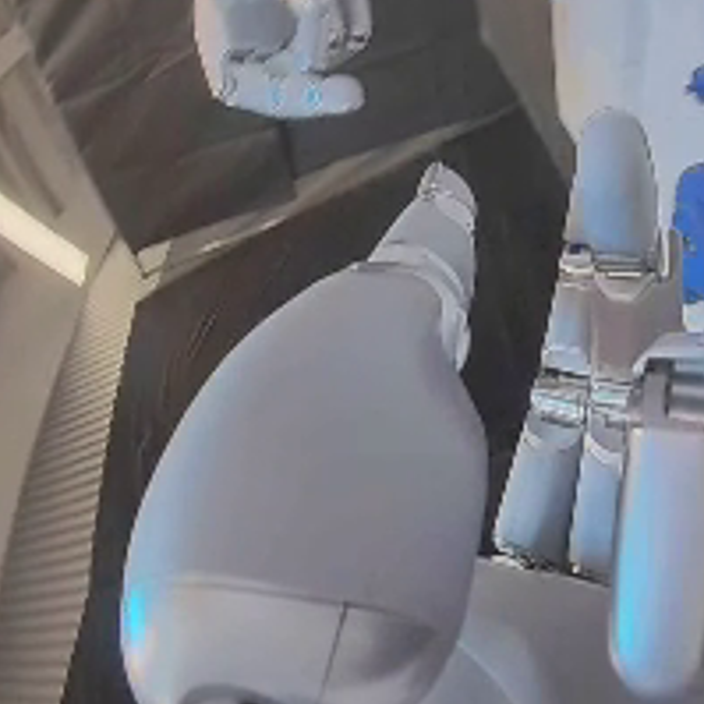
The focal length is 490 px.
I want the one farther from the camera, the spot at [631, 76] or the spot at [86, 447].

the spot at [86, 447]

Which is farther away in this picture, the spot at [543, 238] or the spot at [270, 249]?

the spot at [270, 249]

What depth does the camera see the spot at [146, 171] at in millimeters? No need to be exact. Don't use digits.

one thousand two hundred seventy-three millimetres

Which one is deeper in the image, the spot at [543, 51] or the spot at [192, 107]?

the spot at [192, 107]

